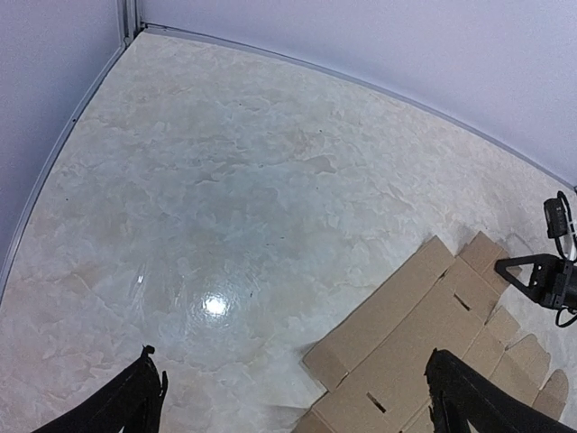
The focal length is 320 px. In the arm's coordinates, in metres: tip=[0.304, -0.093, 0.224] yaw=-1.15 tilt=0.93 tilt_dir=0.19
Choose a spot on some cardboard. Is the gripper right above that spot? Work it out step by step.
Cardboard: at (435, 304)
Spot straight below the gripper: (227, 363)
Error right in the image ≈ 0.250 m
Error up in the image ≈ 0.058 m
Image right, in the arm's axes = (cos(yaw), sin(yaw)) = (cos(-1.15), sin(-1.15)) = (0.408, -0.913)
Image up, in the arm's axes = (-sin(yaw), cos(yaw)) = (0.913, 0.408)
Move = error right × image right + error up × image up = 0.250 × (0.408, -0.913) + 0.058 × (0.913, 0.408) = (0.155, -0.205) m
Target = tip + move = (0.304, -0.093) + (0.155, -0.205) = (0.459, -0.298) m
Length of the move = √(0.155² + (-0.205)²) = 0.257 m
Lined up (within 0.02 m)? 0.257 ≥ 0.02, so no
